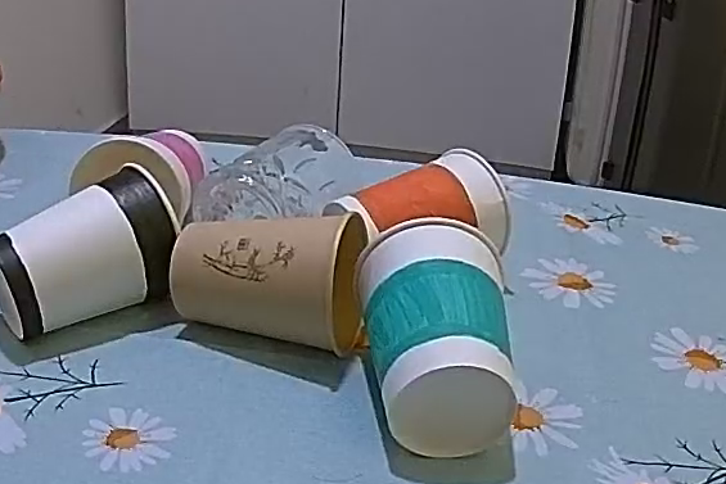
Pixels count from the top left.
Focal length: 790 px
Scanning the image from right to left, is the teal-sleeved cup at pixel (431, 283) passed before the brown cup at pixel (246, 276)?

yes

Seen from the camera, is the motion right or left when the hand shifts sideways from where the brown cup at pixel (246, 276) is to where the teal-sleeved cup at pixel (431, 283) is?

right

